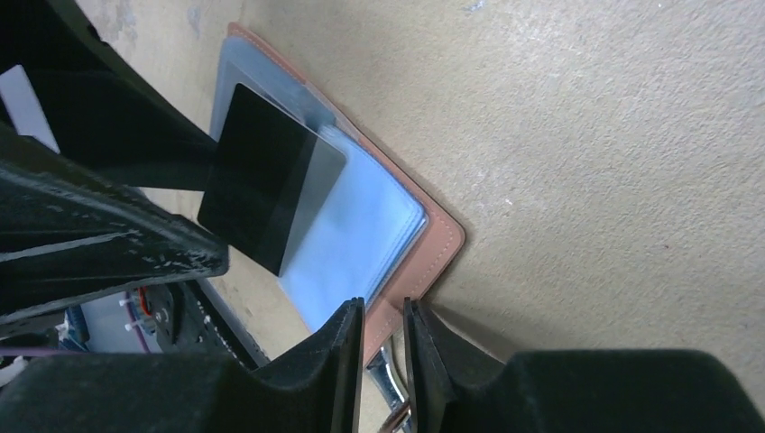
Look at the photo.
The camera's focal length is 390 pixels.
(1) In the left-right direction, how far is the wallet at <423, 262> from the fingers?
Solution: 16 millimetres to the right.
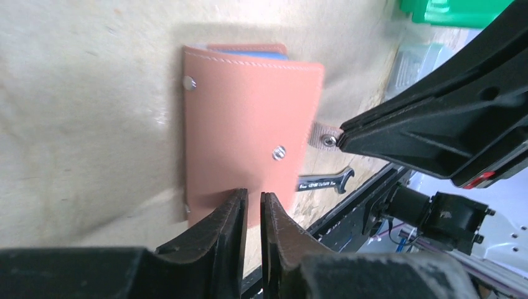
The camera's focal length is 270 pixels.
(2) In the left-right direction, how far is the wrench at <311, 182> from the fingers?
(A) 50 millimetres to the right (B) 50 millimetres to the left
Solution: (A) 50 millimetres to the right
